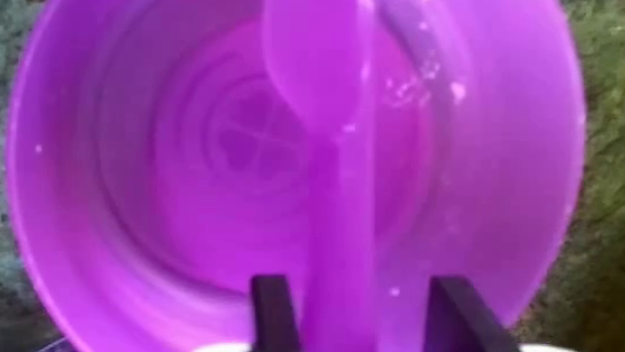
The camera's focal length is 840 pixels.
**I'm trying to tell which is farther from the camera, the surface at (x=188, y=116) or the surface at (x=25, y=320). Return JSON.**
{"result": "surface at (x=25, y=320)"}

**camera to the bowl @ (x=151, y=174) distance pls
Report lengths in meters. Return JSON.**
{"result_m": 0.205}

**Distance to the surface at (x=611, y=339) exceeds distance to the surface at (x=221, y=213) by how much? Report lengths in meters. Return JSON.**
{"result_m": 0.154}

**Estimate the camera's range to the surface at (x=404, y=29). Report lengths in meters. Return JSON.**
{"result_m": 0.200}

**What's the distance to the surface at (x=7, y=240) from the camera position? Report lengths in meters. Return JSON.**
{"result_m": 0.284}

